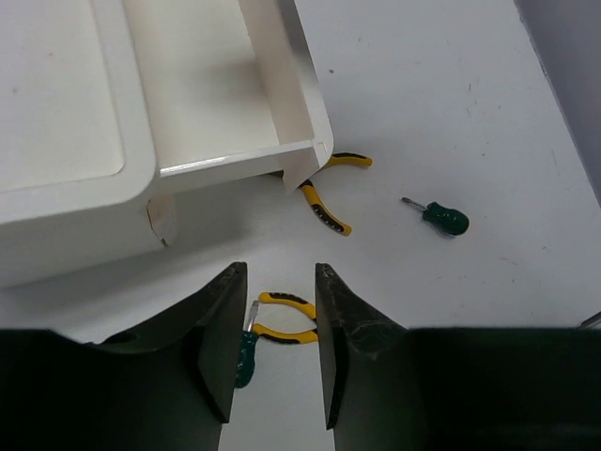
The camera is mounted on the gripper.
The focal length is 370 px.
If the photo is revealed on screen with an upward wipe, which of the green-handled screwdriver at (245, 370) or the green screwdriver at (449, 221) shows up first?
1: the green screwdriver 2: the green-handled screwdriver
2
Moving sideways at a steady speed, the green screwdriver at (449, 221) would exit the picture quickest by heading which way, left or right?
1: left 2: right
2
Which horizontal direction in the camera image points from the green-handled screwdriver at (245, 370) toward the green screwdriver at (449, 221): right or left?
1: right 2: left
1
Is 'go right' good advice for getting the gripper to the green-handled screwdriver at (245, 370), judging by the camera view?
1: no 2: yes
1
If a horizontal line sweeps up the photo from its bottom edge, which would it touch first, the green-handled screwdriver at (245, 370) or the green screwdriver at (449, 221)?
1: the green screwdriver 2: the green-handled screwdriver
2
